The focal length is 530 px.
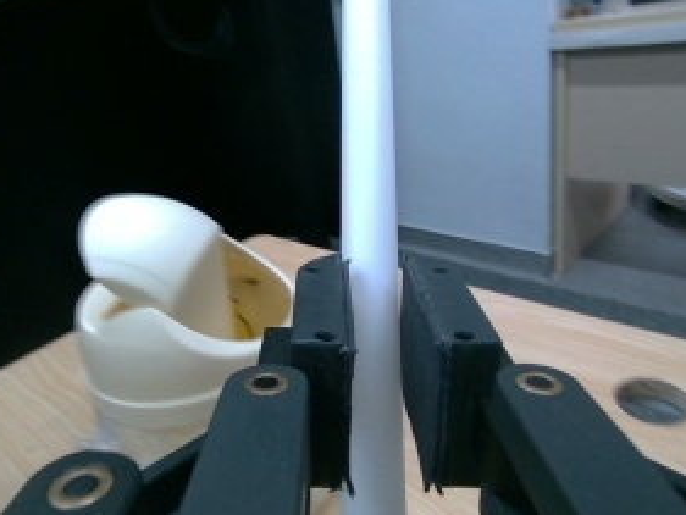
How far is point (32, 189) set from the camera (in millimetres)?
1314

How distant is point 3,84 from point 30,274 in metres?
0.474

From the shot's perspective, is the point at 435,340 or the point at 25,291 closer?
the point at 435,340

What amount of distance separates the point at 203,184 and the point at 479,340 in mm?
1727

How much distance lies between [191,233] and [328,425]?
9.24 inches

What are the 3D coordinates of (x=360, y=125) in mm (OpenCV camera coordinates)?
(3, -27, 109)

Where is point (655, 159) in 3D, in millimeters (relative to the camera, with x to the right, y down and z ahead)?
(773, -242, 1331)

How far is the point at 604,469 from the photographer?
5.5 cm

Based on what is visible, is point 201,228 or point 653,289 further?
point 653,289

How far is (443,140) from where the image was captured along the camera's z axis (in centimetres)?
173.0

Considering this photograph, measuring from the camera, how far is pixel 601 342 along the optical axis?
17.73 inches

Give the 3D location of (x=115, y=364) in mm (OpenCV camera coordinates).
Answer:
(-113, 53, 259)

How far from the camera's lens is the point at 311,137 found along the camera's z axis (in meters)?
1.630

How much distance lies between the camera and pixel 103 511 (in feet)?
0.168

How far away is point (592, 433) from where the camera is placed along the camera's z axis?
0.061 metres

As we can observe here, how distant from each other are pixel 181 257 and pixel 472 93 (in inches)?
58.16

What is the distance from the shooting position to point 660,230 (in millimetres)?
1768

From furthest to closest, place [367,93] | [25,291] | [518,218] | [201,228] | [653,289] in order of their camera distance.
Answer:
[518,218], [653,289], [25,291], [201,228], [367,93]

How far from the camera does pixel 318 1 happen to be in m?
1.472

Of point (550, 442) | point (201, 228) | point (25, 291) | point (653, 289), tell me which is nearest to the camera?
point (550, 442)

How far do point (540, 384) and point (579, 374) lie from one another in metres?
0.390

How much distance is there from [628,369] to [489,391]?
1.310 ft

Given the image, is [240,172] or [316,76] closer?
[316,76]
